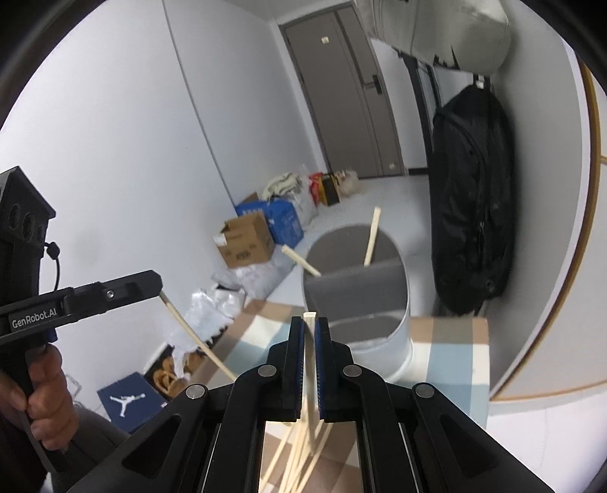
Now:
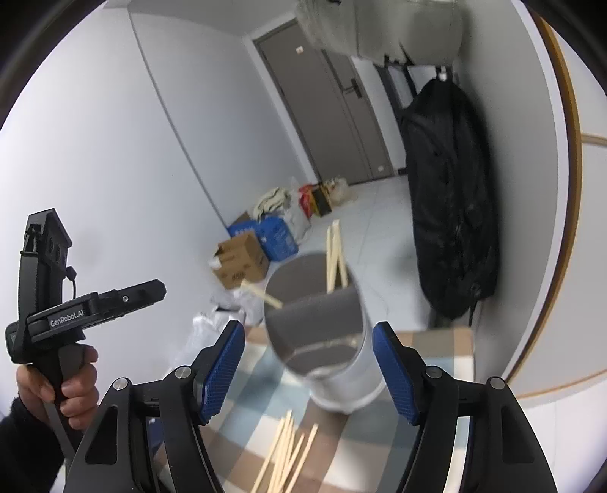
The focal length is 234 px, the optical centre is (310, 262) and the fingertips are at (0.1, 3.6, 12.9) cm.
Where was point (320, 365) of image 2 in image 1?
[356, 338]
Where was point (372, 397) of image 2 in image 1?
[398, 375]
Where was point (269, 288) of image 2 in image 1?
[309, 256]
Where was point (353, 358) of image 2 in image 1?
[392, 334]
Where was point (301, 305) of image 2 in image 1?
[342, 275]
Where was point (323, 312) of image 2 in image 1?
[364, 283]
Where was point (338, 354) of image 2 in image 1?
[376, 328]
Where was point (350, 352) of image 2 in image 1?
[390, 326]
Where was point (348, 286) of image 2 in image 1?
[392, 259]
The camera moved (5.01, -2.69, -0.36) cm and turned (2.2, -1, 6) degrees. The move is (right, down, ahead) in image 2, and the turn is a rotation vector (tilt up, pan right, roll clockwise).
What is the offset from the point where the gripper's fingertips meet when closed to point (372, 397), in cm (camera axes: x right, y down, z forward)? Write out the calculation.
Match in image 1: (398, 375)
Lens distortion: too large to triangulate
Estimated depth ≈ 24.8 cm
Right of the camera ≈ 7.7 cm
Down from the camera ≈ 16.6 cm
From the fingertips = (right, down, depth) - fingertips = (7.7, 16.6, 24.8) - (0.1, 3.6, 12.9) = (7.6, 13.0, 11.9) cm
Between the fingers? no
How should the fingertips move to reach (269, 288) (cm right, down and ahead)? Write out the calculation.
Match in image 1: (309, 256)
Lens distortion: small
Without the rotation = (309, 256) rotated by (-2.2, 1, -6) degrees = (313, 265)
Disparity in x = 313 - 269 = 44 px
Pixels from centre = 313 - 310 = 3 px
Depth = (focal length * move right - pixels from centre * move ahead) / disparity = (234 * 5.01 - 3 * (-0.36)) / 44 = (1172.34 - (-1.08)) / 44 = 1173.42 / 44 = 26.7 cm
Right of the camera = (x - centre x) * depth / focal length = (269 - 310) * 26.7 / 234 = -4.7 cm
Down from the camera = (y - centre y) * depth / focal length = (288 - 262) * 26.7 / 234 = 3.0 cm
From the fingertips = (right, down, depth) - fingertips = (-4.7, 3.0, 26.7) - (0.1, 3.6, 12.9) = (-4.8, -0.6, 13.8) cm
Between the fingers? no
